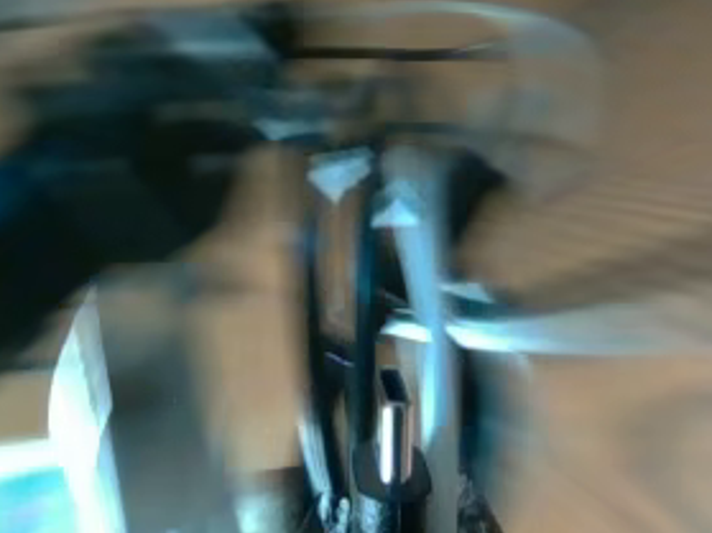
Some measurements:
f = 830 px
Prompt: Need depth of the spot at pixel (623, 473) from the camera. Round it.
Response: 33 cm.

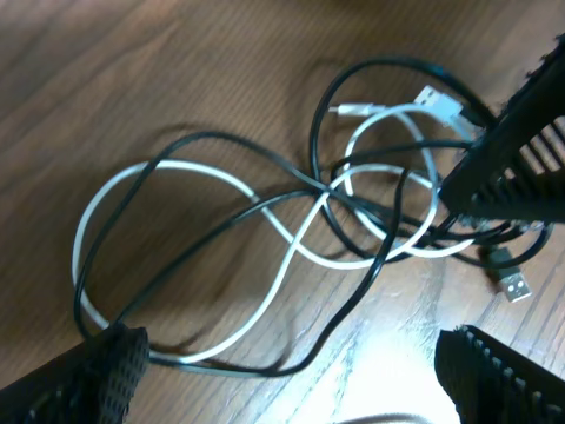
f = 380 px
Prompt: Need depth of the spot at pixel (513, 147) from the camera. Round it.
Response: 13 cm.

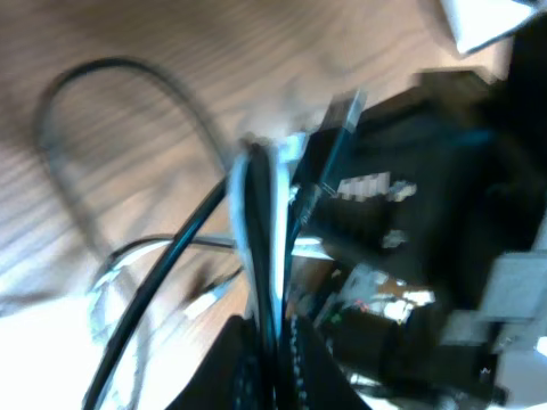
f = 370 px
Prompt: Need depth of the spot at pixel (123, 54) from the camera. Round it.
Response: 21 cm.

